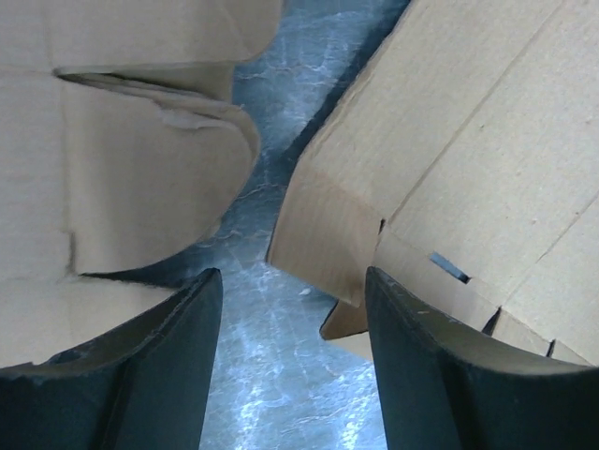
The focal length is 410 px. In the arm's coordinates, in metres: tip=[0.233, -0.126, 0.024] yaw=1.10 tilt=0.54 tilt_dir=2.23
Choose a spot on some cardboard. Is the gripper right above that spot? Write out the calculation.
Cardboard: at (496, 145)
Going straight down, the gripper lands at: (292, 276)
Error right in the picture ≈ 0.093 m
Error up in the picture ≈ 0.040 m
Picture right, in the arm's axes = (cos(yaw), sin(yaw)) = (cos(1.10), sin(1.10)) = (0.454, 0.891)
Picture up, in the arm's axes = (-sin(yaw), cos(yaw)) = (-0.891, 0.454)
Move = error right * picture right + error up * picture up = 0.093 * (0.454, 0.891) + 0.040 * (-0.891, 0.454) = (0.007, 0.101) m
New position = tip + move = (0.233, -0.126) + (0.007, 0.101) = (0.240, -0.025) m
Distance to move = sqrt(0.007^2 + 0.101^2) = 0.101 m
Lined up (within 0.02 m)? 0.101 >= 0.02, so no
